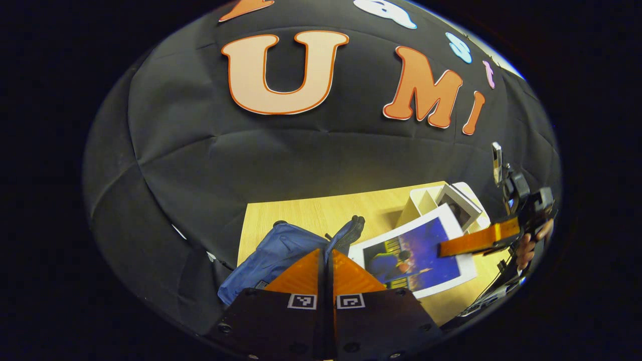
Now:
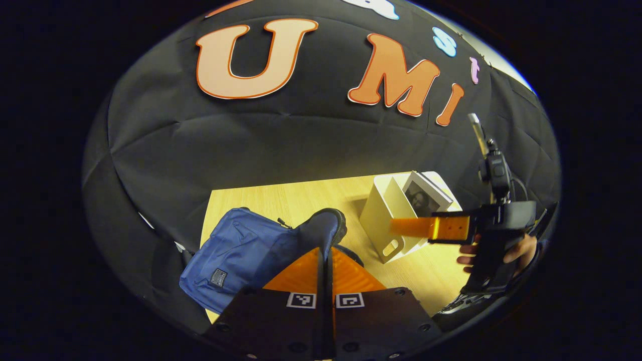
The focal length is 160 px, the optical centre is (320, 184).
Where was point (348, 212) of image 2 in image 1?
[381, 224]
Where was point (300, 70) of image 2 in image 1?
[337, 86]
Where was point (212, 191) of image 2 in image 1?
[248, 204]
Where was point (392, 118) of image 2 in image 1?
[423, 131]
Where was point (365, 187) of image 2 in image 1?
[398, 199]
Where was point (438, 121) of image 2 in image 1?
[464, 130]
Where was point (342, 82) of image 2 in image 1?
[377, 98]
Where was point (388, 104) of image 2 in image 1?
[419, 118]
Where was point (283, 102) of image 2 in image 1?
[322, 118]
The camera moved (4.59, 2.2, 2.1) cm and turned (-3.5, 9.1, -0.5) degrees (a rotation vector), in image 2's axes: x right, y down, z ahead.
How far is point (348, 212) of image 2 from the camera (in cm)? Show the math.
Match in image 1: (381, 224)
Lens distortion: too large to triangulate
Depth by eye ≈ 58.8 cm
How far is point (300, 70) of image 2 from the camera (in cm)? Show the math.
Match in image 1: (337, 86)
Lens distortion: too large to triangulate
Depth by eye ≈ 32.3 cm
